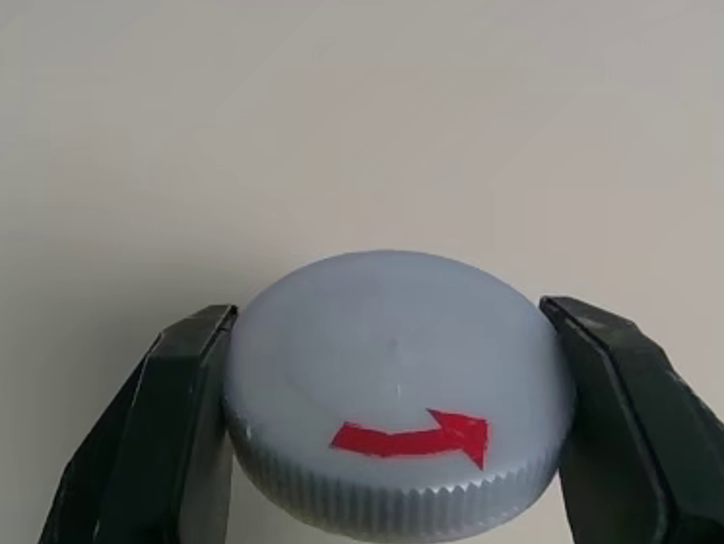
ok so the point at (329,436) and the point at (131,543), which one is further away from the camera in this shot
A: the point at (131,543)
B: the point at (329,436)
B: the point at (329,436)
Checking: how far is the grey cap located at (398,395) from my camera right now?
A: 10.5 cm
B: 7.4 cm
A: 10.5 cm
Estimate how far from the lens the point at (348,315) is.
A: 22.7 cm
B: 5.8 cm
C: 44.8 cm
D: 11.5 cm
D: 11.5 cm
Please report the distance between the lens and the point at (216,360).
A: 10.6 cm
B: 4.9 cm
A: 10.6 cm
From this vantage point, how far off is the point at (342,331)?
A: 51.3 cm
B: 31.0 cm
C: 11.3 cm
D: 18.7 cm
C: 11.3 cm
